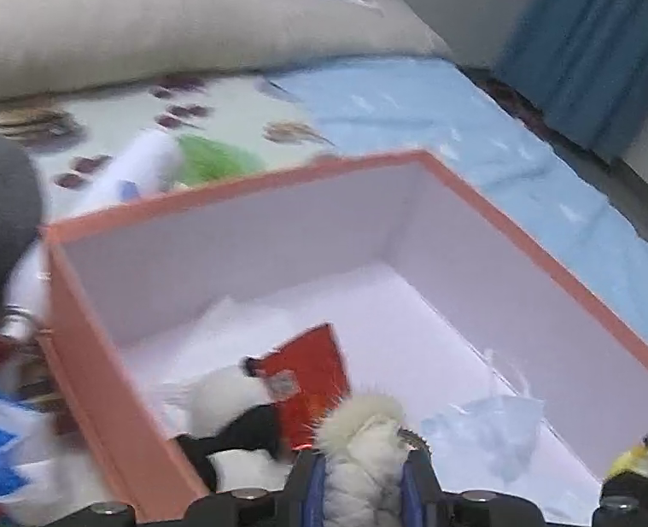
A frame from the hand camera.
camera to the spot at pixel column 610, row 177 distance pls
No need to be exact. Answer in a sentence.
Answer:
As far as I can tell, the spot at pixel column 610, row 177 is 229 centimeters from the camera.
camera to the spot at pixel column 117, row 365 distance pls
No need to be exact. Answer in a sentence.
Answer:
As far as I can tell, the spot at pixel column 117, row 365 is 27 centimeters from the camera.
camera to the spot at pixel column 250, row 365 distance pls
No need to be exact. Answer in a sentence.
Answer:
As far as I can tell, the spot at pixel column 250, row 365 is 37 centimeters from the camera.
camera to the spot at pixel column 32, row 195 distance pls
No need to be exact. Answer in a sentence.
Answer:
As far as I can tell, the spot at pixel column 32, row 195 is 41 centimeters from the camera.
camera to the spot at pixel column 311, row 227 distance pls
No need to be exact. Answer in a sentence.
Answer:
As far as I can tell, the spot at pixel column 311, row 227 is 48 centimeters from the camera.
